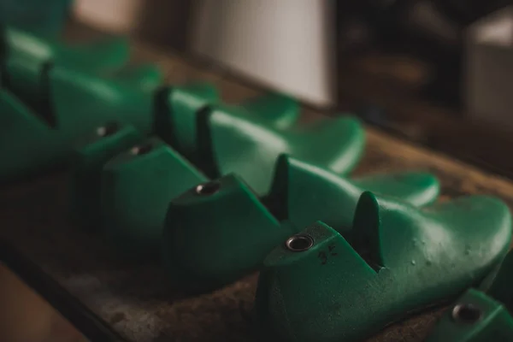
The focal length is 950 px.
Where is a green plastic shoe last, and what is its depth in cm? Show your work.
Pixel: (256, 225)
Endpoints: (166, 250), (435, 179)
Size in the image = sqrt((435 - 166)^2 + (250 - 179)^2) = 278 px
Physical size ≈ 21.0 cm
Distance from the camera = focal length * physical size / size in the image = 950 * 21.0 / 278 = 71.8 cm
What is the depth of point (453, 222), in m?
0.750
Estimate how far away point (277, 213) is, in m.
0.737
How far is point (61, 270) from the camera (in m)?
0.763
